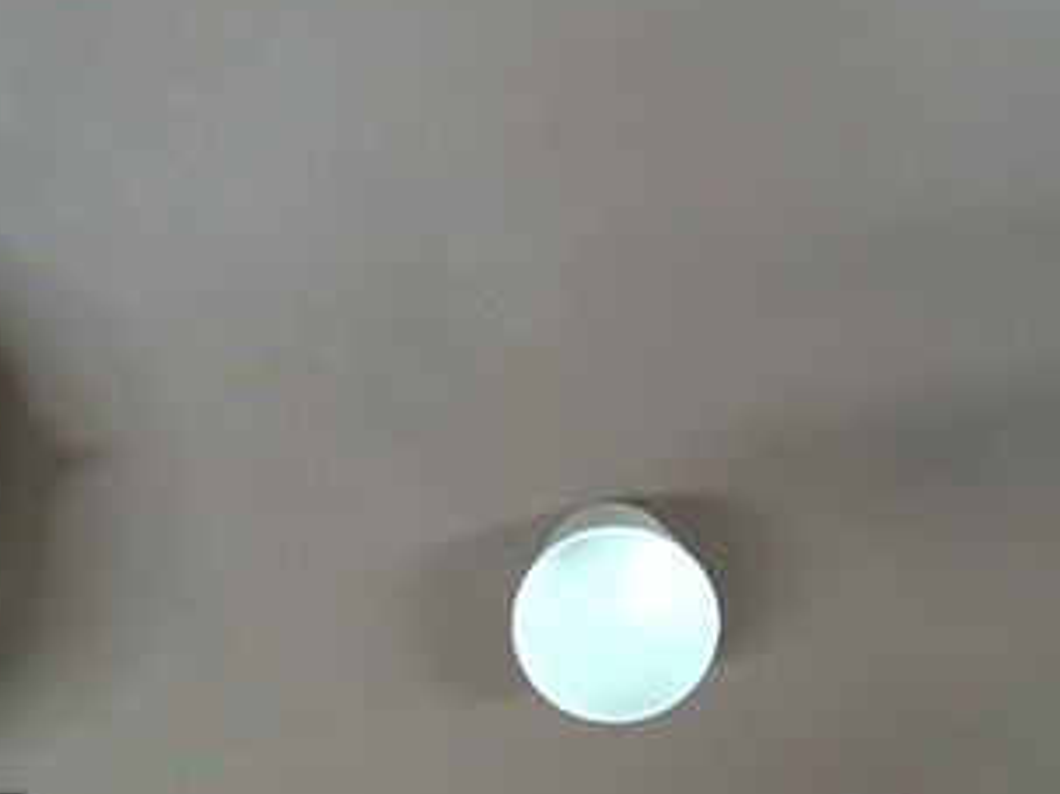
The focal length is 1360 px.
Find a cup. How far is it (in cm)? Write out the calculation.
Location: (617, 610)
Edge pixels: (543, 550), (687, 694)
Size in the image = √((687 - 543)² + (694 - 550)²) = 204 px
True size ≈ 7.6 cm
Distance = focal length × true size / size in the image = 1360 × 7.6 / 204 = 50.7 cm
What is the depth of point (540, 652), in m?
0.507
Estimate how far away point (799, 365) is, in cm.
57.6
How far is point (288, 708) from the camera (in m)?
0.605
